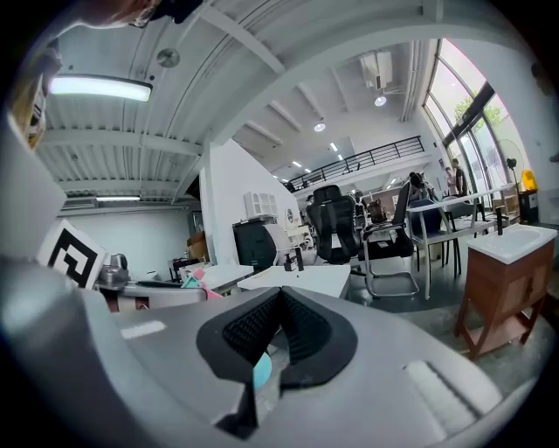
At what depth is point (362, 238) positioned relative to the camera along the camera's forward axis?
4.671ft

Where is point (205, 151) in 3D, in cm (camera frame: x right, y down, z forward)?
(-119.4, -112.3, 178.9)

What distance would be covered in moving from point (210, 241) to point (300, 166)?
6229mm

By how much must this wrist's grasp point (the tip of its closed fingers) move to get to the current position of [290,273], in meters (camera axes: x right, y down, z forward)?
(0.080, 0.327, 0.831)

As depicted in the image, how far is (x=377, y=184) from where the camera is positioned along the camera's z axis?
4987mm

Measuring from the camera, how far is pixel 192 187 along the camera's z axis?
3.442 meters

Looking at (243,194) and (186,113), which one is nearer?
(186,113)

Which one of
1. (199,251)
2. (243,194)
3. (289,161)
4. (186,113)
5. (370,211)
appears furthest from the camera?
(289,161)

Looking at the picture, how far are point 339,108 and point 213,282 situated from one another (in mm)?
6980

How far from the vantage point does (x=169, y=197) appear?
136.45 inches

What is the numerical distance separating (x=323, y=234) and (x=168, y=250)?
4510mm

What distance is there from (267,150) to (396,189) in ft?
22.608

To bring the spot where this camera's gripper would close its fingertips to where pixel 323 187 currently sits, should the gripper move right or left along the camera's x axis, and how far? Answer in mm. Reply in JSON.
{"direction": "right", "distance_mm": 454}

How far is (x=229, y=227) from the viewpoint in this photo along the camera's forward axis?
5.934ft

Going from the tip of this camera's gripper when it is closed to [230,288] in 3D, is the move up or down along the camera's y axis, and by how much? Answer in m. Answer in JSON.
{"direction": "down", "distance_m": 0.531}

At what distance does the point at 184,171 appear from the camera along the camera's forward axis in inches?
97.14

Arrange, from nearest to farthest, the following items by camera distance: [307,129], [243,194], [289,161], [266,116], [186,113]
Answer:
[186,113] → [243,194] → [266,116] → [307,129] → [289,161]

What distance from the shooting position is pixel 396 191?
178.74 inches

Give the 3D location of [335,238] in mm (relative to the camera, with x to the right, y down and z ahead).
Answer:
(584, 171, 1324)

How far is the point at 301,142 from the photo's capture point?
6.061m

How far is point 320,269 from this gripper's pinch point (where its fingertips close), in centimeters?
90.5

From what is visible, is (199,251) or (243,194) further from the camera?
(243,194)

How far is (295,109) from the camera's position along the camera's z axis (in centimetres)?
453.7

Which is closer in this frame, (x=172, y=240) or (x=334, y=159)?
(x=172, y=240)

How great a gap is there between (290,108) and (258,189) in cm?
394.1

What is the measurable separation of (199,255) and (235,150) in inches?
113.67

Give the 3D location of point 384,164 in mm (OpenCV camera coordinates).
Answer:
(4088, -2282, 4122)
